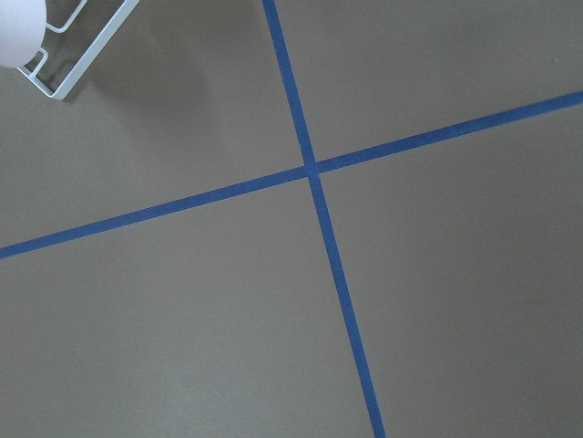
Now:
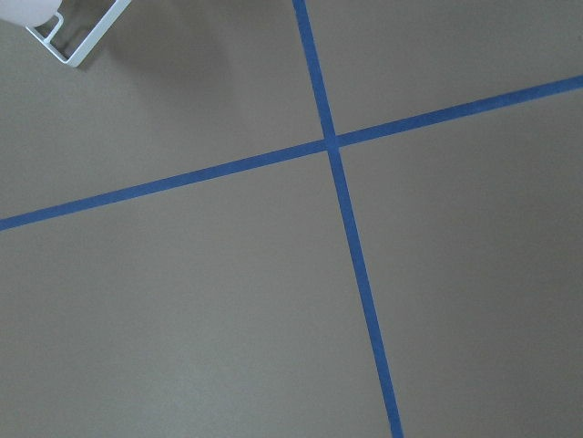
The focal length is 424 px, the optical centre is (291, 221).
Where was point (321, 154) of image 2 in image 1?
[301, 181]
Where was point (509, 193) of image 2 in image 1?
[488, 216]
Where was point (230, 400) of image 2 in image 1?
[220, 421]
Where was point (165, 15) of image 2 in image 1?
[146, 47]
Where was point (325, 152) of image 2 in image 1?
[306, 179]
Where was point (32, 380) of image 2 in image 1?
[29, 403]
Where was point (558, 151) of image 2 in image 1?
[536, 174]
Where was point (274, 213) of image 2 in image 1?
[258, 239]
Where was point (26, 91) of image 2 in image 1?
[15, 124]
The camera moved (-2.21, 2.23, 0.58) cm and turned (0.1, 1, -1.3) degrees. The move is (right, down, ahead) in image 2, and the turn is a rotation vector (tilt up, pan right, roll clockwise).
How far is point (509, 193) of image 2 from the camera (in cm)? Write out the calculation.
Same point in image 1: (488, 216)
Lens distortion: small
Corrected for the turn = (488, 216) rotated by (-0.1, -1, 1.3) degrees = (479, 221)
Disparity in x = 479 - 509 = -30 px
Pixels from centre = 479 - 291 = 188 px
Depth = (focal length * move right - pixels from centre * move ahead) / disparity = (424 * (-2.21) - 188 * 0.58) / (-30) = (-937.04 - 109.04) / (-30) = -1046.08 / (-30) = 34.9 cm
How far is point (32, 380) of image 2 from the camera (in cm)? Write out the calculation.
Same point in image 1: (29, 403)
Lens distortion: small
Corrected for the turn = (29, 403) rotated by (-0.1, -1, 1.3) degrees = (14, 400)
Disparity in y = 400 - 380 = 20 px
Pixels from centre = 400 - 221 = 179 px
Depth = (focal length * move down - pixels from centre * move ahead) / disparity = (424 * 2.23 - 179 * 0.58) / 20 = (945.52 - 103.82) / 20 = 841.7 / 20 = 42.1 cm
